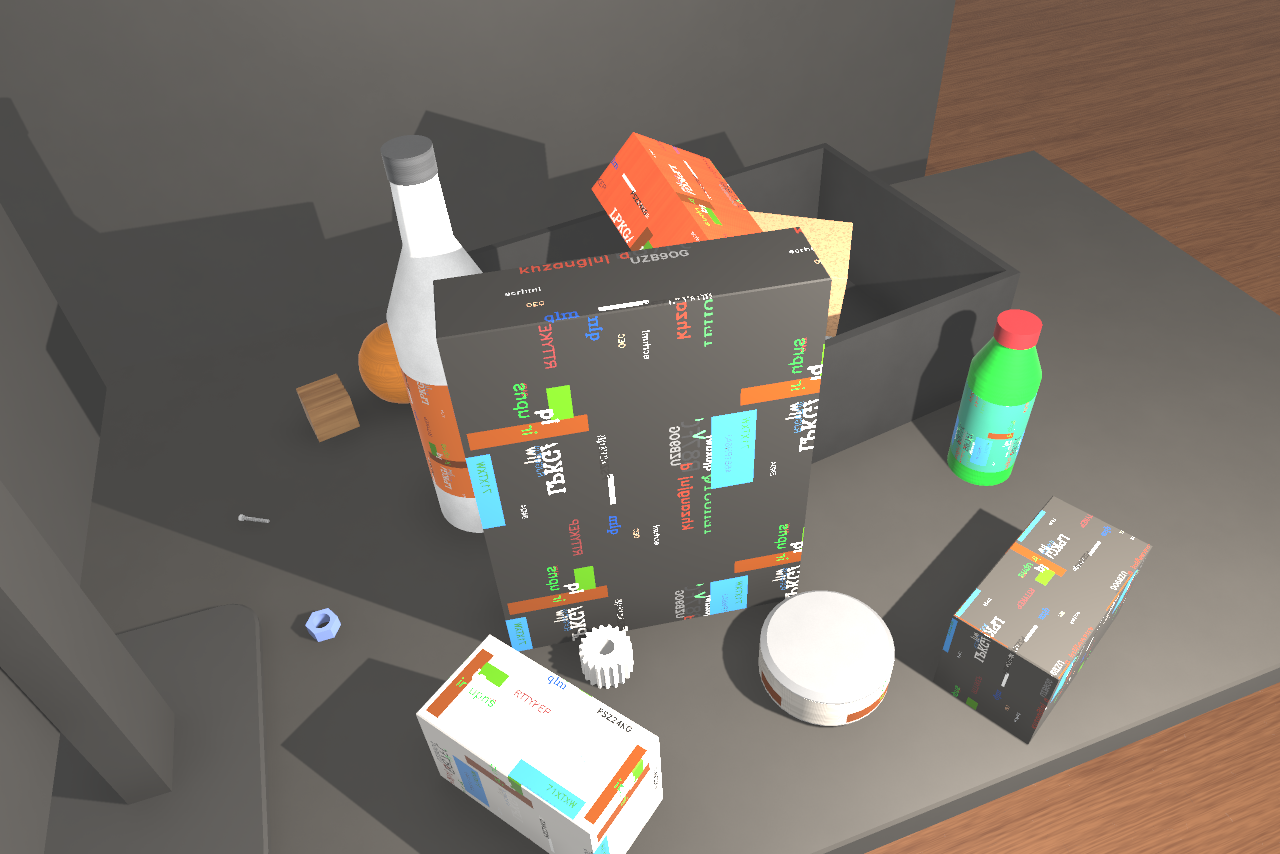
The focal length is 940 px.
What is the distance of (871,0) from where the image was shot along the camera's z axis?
1.16 metres

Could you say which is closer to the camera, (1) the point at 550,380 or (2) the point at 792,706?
(1) the point at 550,380

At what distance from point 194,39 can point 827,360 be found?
0.71 meters

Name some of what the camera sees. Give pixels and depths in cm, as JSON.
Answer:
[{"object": "can", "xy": [825, 657], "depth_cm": 59.0}, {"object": "box", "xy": [543, 753], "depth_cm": 50.8}]

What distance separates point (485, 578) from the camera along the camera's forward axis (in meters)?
0.69

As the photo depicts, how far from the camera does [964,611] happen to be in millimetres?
562

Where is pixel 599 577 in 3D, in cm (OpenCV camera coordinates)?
(-2.6, 9.7, 60.6)

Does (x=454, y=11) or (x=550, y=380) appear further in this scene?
(x=454, y=11)

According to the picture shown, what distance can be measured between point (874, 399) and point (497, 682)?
379 mm

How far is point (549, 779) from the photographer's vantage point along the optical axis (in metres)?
0.50

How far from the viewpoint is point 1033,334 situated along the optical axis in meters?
0.65

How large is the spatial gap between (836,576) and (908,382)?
18.0cm

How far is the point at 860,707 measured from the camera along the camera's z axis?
0.58 metres

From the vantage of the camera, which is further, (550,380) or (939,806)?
(939,806)

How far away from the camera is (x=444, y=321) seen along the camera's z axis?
0.47 metres

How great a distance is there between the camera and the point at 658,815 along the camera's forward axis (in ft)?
1.83

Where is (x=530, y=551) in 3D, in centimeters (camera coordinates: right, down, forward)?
(-6.7, 7.7, 57.6)

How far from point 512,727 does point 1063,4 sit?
130.30 inches
